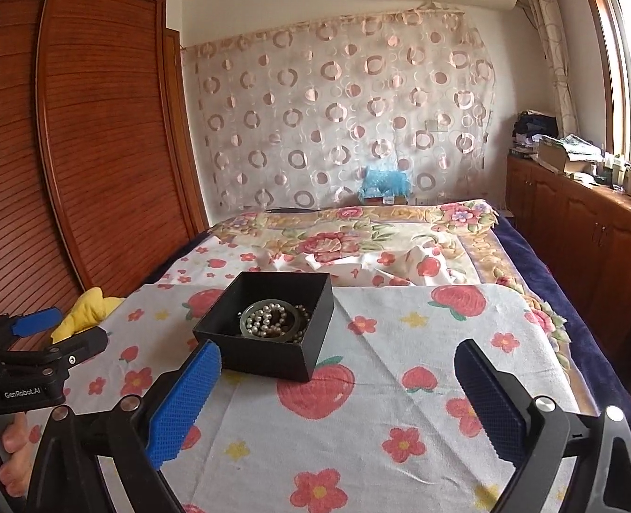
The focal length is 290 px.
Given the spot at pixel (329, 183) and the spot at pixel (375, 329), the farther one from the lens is the spot at pixel (329, 183).
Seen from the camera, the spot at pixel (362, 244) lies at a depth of 1.2 m.
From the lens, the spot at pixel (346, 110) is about 1.9 m away.
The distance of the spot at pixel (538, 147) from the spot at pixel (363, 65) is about 1.3 m.
